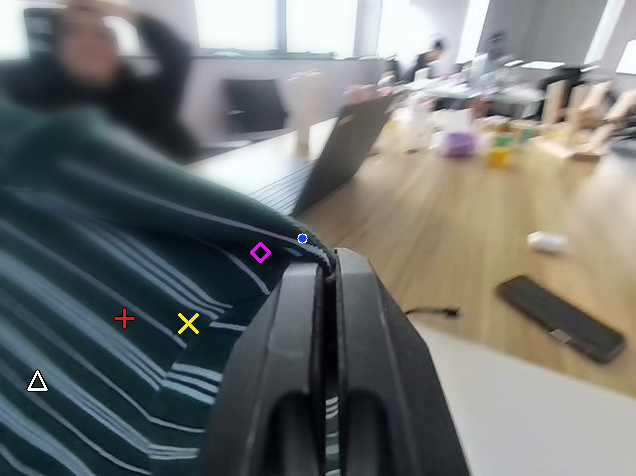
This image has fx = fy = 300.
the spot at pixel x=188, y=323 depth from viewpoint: 12.8 centimetres
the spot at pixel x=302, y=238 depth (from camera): 9.6 centimetres
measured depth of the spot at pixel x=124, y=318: 13.0 centimetres
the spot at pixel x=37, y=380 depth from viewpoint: 14.1 centimetres
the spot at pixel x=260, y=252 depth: 10.4 centimetres
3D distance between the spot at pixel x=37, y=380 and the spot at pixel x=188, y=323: 8.5 centimetres
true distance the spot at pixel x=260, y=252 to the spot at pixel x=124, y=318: 7.4 centimetres
